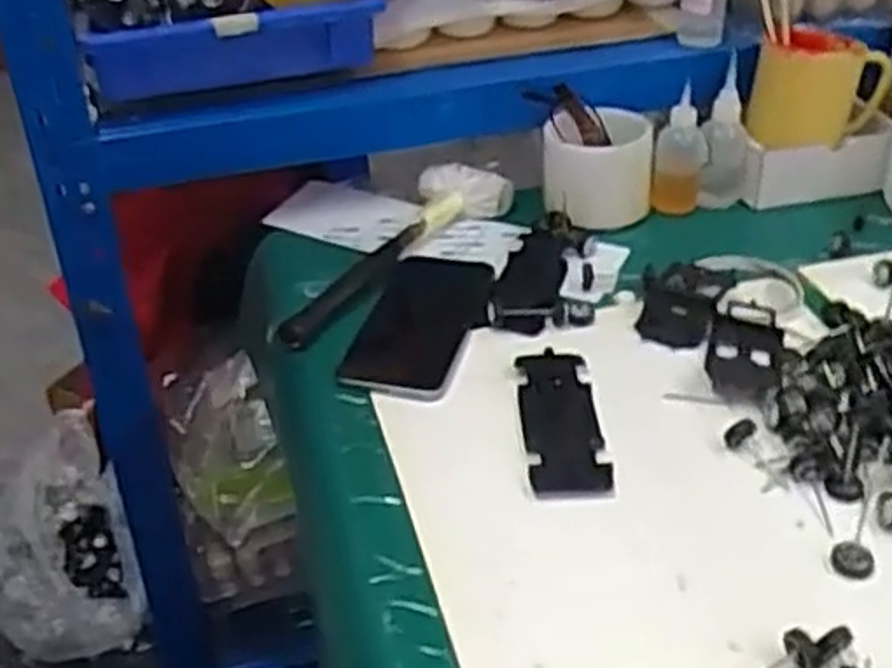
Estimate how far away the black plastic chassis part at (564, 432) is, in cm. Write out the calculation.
Edge pixels: (550, 349), (573, 496)
Physical size across the view ≈ 9.3 cm
Apparent size = √((573 - 550)² + (496 - 349)²) = 149 px
Focal length ≈ 1030 px
Depth = focal length × physical size / apparent size = 1030 × 9.3 / 149 = 64.3 cm
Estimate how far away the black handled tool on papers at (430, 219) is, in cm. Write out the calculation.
Edge pixels: (275, 334), (506, 179)
Physical size across the view ≈ 21.7 cm
Apparent size = √((506 - 275)² + (334 - 179)²) = 278 px
Depth = focal length × physical size / apparent size = 1030 × 21.7 / 278 = 80.4 cm
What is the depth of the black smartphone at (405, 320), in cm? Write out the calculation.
Edge pixels: (463, 262), (386, 392)
Physical size across the view ≈ 10.9 cm
Apparent size = √((463 - 386)² + (392 - 262)²) = 151 px
Depth = focal length × physical size / apparent size = 1030 × 10.9 / 151 = 74.4 cm
